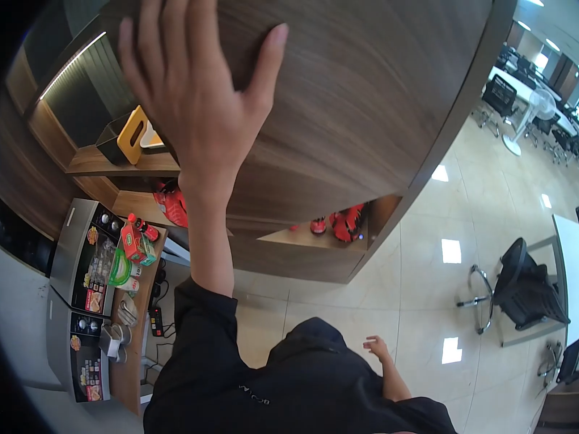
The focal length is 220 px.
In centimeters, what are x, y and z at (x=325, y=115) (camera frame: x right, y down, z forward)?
(3.4, -10.3, 20.5)

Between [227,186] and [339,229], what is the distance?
2.224 ft

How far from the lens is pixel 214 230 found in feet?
0.692

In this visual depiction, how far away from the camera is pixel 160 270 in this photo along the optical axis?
156.7cm

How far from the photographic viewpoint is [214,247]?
0.231 metres

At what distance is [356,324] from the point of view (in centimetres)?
138.2

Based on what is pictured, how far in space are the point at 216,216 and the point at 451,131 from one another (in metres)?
0.355

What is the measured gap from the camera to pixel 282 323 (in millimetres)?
1438

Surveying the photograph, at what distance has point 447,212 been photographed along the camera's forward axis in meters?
1.647

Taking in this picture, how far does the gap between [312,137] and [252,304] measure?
1537mm

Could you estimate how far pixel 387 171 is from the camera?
0.336 meters

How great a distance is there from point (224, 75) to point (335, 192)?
263 millimetres

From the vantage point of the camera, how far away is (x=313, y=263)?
1091 millimetres

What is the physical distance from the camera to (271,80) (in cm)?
13.1

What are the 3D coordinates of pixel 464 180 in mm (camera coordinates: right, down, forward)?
(1857, -405, 1816)

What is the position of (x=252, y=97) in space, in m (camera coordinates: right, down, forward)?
(-0.027, -0.079, 0.132)
